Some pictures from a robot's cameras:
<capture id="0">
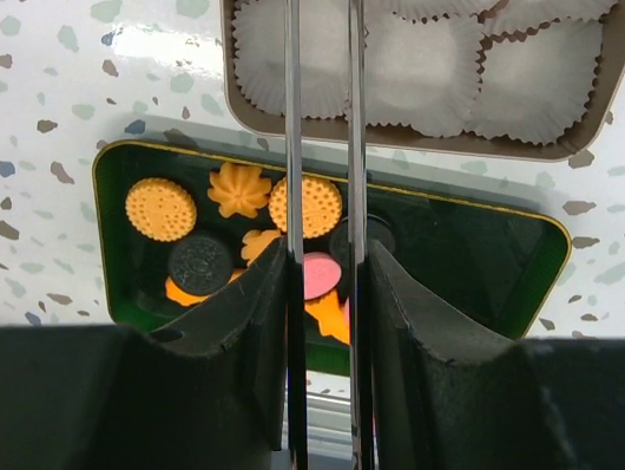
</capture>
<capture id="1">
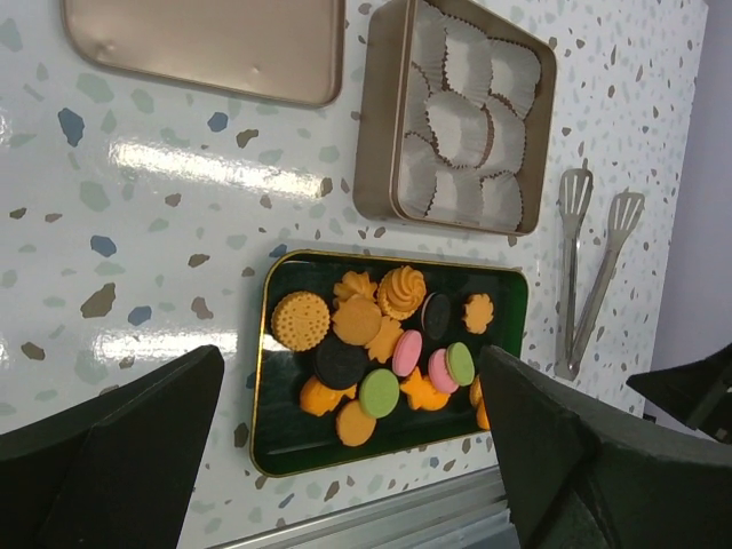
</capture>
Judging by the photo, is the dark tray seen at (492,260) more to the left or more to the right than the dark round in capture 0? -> right
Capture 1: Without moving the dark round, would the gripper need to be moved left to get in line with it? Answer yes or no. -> yes
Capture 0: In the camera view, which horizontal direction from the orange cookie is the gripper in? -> right
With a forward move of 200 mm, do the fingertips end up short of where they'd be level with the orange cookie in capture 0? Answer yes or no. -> no
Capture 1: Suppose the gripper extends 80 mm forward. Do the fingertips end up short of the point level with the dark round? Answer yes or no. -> yes
